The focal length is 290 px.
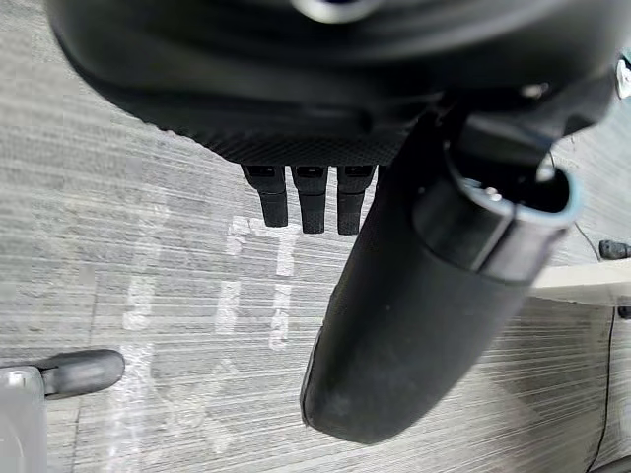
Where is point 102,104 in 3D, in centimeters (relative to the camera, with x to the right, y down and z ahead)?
(-42.5, -26.9, 54.8)

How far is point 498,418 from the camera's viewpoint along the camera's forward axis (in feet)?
3.23

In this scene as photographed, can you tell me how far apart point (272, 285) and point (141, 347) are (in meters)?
0.27

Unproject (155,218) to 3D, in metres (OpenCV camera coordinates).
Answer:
(-0.336, -0.060, 0.568)

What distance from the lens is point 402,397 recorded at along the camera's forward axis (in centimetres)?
6.7

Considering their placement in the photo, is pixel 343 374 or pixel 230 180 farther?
pixel 230 180

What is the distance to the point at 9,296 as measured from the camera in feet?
1.47

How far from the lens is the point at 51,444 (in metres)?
0.45

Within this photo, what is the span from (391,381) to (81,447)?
25.87 inches

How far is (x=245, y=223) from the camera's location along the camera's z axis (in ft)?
2.17

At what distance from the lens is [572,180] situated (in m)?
0.05

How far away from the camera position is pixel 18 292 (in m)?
0.46

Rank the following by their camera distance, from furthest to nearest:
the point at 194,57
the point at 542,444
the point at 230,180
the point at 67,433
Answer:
the point at 542,444, the point at 230,180, the point at 67,433, the point at 194,57

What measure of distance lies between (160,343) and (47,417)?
18.6cm

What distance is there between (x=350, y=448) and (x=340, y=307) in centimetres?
79.8

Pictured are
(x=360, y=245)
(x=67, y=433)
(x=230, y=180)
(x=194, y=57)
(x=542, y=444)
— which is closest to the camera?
(x=194, y=57)

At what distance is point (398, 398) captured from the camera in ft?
0.22

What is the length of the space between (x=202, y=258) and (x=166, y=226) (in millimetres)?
91

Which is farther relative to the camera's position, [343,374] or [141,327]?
[141,327]

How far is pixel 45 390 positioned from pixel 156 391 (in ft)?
0.52

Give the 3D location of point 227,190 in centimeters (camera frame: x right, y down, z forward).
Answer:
(-22.5, -12.9, 64.6)

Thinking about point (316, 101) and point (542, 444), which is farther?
point (542, 444)

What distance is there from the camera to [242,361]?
618mm
